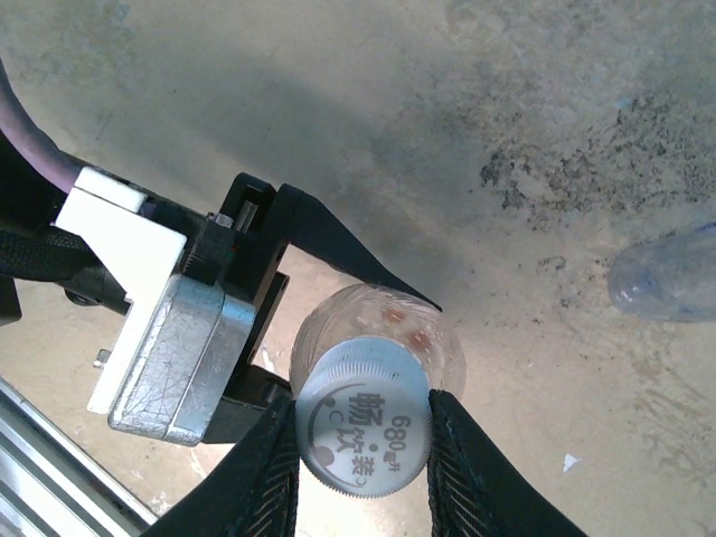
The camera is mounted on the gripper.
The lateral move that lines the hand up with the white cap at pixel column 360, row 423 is 0.1 centimetres to the left.
